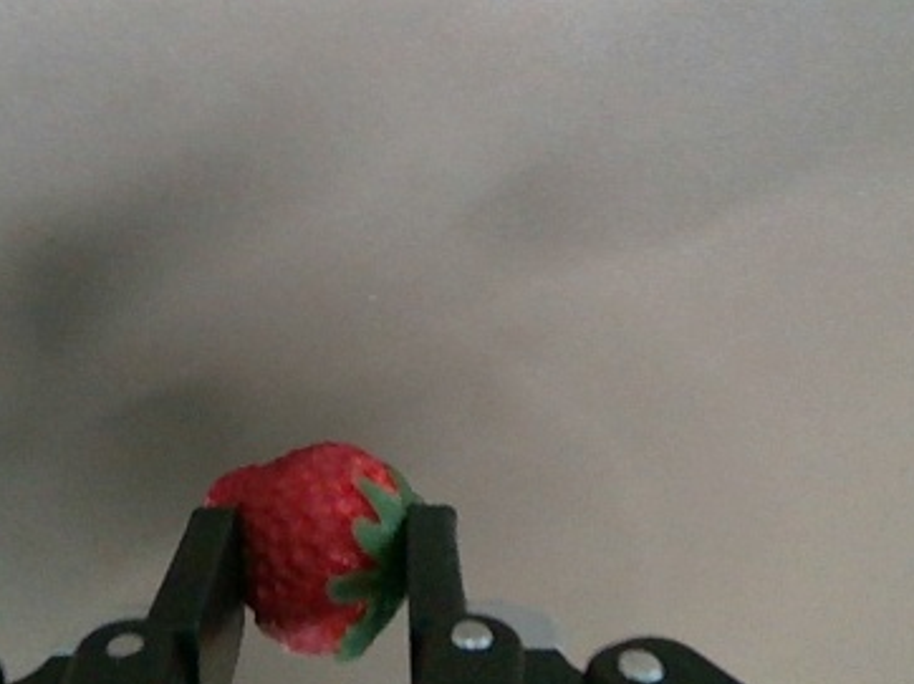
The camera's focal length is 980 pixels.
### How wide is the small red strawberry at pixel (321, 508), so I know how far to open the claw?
Close to 2.6 cm.

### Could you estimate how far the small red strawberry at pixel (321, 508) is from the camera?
I'd say 15.1 cm.

